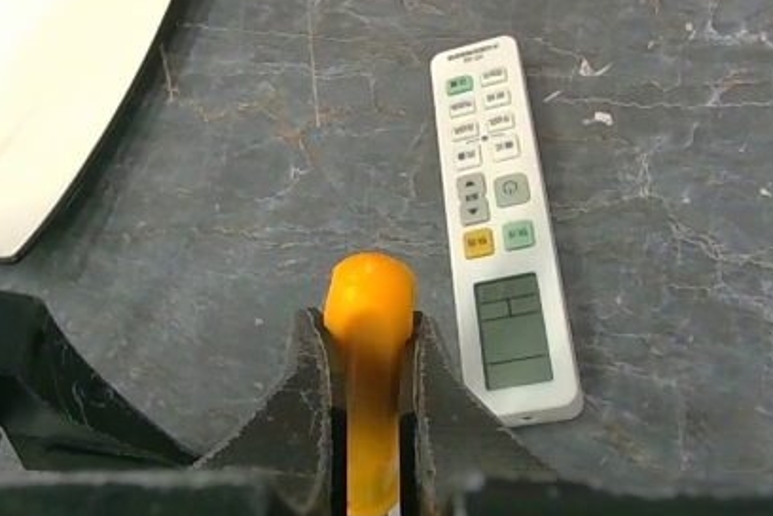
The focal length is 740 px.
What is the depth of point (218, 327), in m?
0.30
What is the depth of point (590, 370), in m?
0.24
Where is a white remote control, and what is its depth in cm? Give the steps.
Location: (514, 332)
Edges: (449, 243), (549, 225)
Size in pixels = sqrt((549 - 449)**2 + (243 - 225)**2) = 102 px
Physical size ~ 3.5 cm
Distance = focal length * physical size / size in pixels = 740 * 3.5 / 102 = 25.4 cm
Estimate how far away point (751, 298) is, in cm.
23.6
